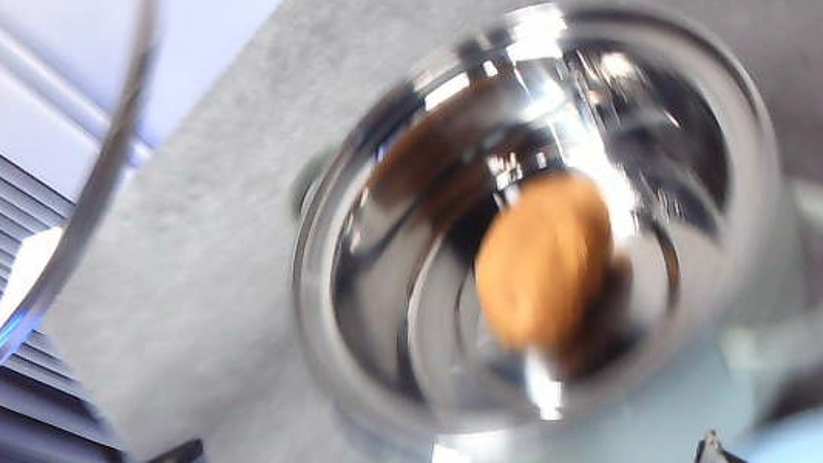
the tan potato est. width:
2.7 inches.
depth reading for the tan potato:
13.5 inches.
